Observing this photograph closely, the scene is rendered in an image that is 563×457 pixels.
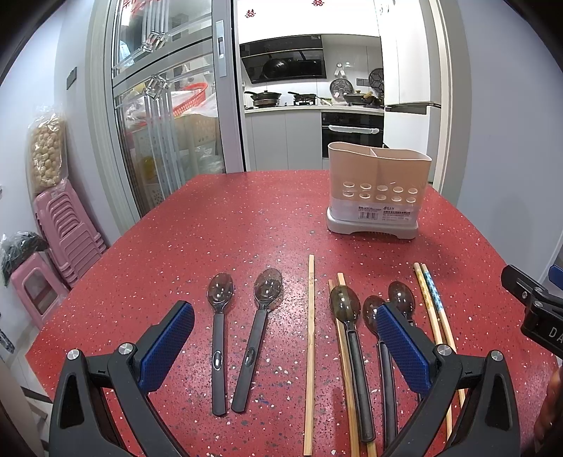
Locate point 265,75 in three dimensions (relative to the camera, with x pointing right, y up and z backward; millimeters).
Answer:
(-219, 1909, -1977)

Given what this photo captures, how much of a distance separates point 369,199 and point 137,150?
1.006 m

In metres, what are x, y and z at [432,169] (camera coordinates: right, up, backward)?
(0.509, 0.244, -0.592)

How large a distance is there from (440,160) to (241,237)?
0.583 metres

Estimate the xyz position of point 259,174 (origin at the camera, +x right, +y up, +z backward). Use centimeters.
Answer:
(-7.7, 20.3, -64.7)

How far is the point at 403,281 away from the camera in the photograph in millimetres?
242

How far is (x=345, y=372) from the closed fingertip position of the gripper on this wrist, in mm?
96

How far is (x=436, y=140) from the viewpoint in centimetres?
53.4

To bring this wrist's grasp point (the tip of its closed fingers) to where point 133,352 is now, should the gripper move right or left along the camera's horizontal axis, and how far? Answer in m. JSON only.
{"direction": "left", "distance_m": 0.057}

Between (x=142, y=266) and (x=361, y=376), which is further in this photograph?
(x=142, y=266)

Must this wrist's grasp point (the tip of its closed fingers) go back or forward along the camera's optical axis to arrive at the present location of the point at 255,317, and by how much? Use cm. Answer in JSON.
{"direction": "forward", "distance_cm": 7.8}

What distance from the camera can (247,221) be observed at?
394mm

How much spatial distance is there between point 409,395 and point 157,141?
101.5 centimetres

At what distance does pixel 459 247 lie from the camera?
0.933ft

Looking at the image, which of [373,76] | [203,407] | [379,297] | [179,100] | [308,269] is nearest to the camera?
[203,407]

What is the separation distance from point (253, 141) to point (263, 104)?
0.442 metres

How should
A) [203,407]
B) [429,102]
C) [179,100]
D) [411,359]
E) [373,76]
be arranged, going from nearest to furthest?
[411,359]
[203,407]
[429,102]
[179,100]
[373,76]

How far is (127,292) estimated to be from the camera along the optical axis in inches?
9.81

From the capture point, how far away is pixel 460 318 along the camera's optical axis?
178 mm

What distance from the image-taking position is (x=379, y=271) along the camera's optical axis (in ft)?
0.858

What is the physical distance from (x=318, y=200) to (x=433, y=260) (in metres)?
0.269

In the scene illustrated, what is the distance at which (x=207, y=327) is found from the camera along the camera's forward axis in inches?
8.16

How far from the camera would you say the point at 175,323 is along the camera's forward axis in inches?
3.37

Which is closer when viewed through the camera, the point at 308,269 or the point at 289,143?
the point at 308,269

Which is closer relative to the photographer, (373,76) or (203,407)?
(203,407)

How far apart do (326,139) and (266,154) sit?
0.631m

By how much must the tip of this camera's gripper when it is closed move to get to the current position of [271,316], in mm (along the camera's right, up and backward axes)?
(-13, -45, -87)
